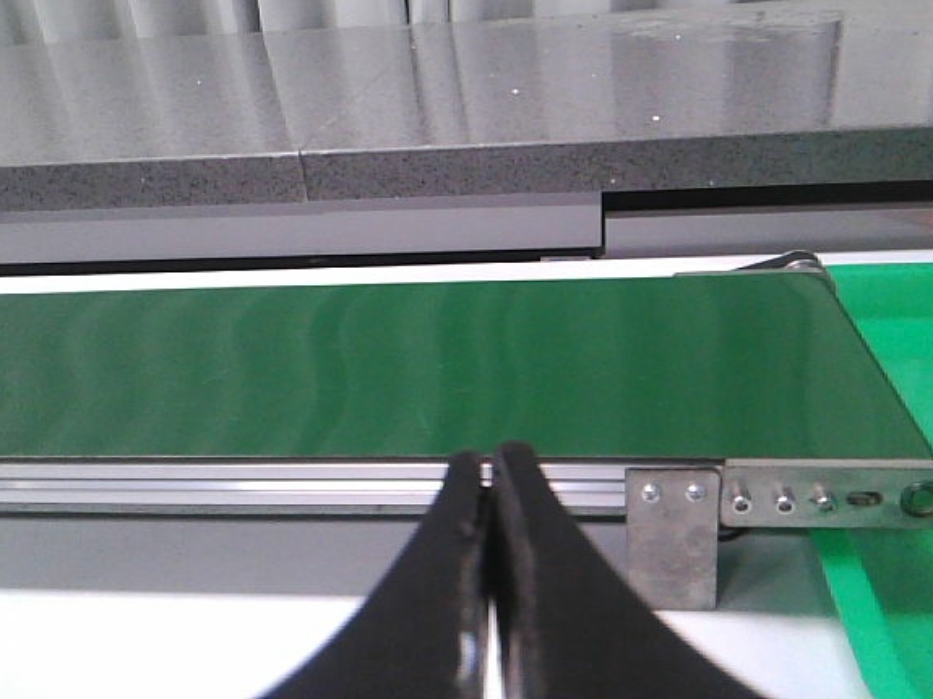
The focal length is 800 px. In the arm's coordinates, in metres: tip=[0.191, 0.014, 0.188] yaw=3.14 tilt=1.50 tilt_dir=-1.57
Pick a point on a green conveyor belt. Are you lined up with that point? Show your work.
Green conveyor belt: at (919, 594)
Where the gripper would land if lowered straight down: below the image
Error right in the image ≈ 0.156 m
Error up in the image ≈ 0.142 m
Image right, in the arm's axes = (cos(yaw), sin(yaw)) = (cos(3.14), sin(3.14)) = (-1.000, 0.002)
Image up, in the arm's axes = (-sin(yaw), cos(yaw)) = (-0.002, -1.000)
Move = error right × image right + error up × image up = 0.156 × (-1.000, 0.002) + 0.142 × (-0.002, -1.000) = (-0.156, -0.142) m
Target = tip + move = (0.191, 0.014) + (-0.156, -0.142) = (0.035, -0.128) m
Length of the move = √((-0.156)² + (-0.142)²) = 0.211 m
Lined up (within 0.02 m)? 0.211 ≥ 0.02, so no
